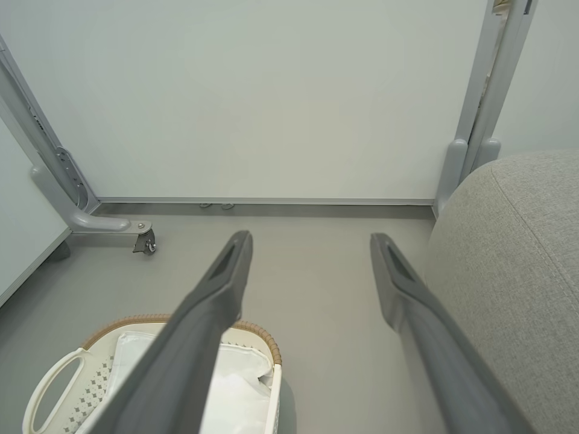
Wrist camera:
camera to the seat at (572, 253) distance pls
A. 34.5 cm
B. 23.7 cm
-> B
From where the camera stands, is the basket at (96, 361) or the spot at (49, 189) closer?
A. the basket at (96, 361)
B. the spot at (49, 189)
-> A
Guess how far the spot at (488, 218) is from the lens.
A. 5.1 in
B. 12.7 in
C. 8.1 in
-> B
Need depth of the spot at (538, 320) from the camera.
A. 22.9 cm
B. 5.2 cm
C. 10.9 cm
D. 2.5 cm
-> A
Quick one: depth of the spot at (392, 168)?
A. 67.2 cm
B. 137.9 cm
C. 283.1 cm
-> A
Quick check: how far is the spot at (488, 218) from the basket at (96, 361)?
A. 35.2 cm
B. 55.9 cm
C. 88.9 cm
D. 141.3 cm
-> B
